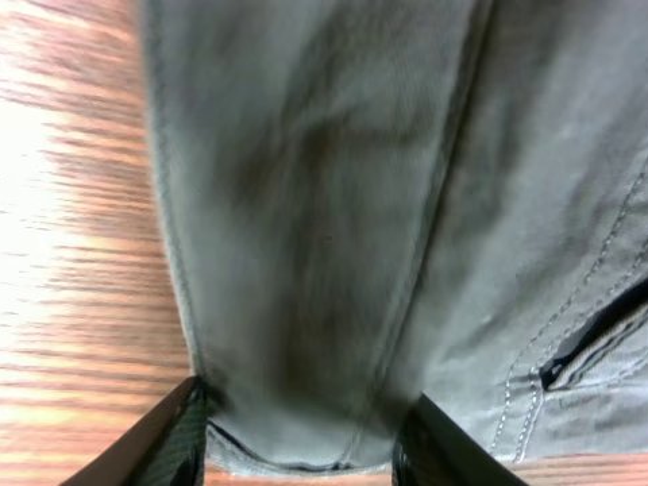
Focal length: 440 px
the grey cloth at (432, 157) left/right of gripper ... Right.
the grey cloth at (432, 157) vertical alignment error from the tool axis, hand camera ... 52 millimetres up.
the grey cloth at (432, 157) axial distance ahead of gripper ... 7 millimetres.
